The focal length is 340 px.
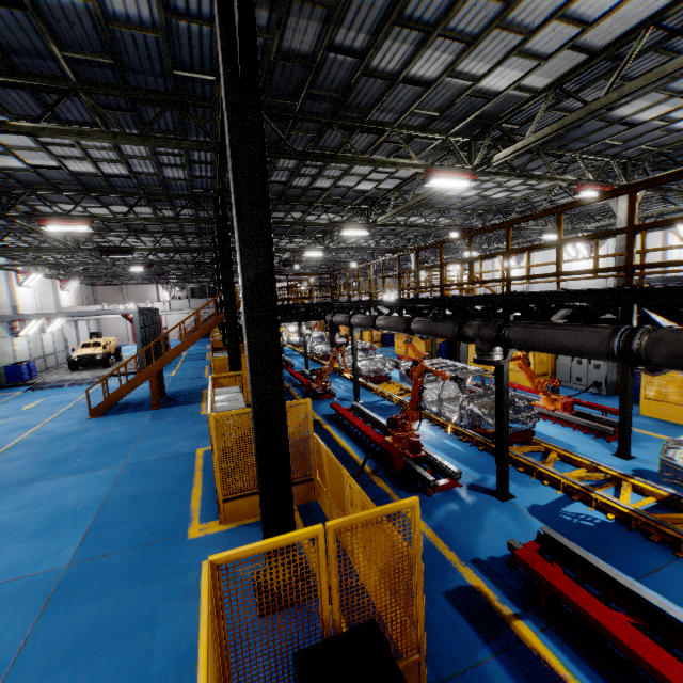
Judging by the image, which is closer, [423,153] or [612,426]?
[612,426]

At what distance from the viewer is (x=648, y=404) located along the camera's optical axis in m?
10.9

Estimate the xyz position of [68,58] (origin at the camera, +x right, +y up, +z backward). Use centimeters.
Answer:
(-526, 547, -659)

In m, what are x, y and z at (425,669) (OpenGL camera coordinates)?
(0.90, -3.54, -3.68)

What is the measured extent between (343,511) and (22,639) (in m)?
4.59

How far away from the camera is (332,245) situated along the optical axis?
77.2 ft

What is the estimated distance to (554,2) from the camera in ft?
19.5

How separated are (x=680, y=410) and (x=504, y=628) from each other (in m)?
10.1

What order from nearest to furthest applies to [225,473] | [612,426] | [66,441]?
[225,473], [612,426], [66,441]

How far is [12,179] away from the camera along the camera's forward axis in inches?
474

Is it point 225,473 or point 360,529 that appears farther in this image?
point 225,473

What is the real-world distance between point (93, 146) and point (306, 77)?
7.04 m

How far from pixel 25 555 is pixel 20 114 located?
9870 mm

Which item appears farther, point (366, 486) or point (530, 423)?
point (530, 423)

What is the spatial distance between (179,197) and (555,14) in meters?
13.8

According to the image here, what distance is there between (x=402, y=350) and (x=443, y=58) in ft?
62.9

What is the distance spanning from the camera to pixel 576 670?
150 inches

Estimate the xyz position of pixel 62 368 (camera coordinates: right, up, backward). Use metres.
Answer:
(-21.78, -2.12, -26.66)

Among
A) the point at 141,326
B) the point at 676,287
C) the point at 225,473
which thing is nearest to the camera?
the point at 676,287

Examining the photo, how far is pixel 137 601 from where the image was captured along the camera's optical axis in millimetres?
5062

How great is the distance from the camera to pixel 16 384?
70.0 ft

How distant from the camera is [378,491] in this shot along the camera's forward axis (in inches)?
299

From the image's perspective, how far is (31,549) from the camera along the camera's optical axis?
6340mm
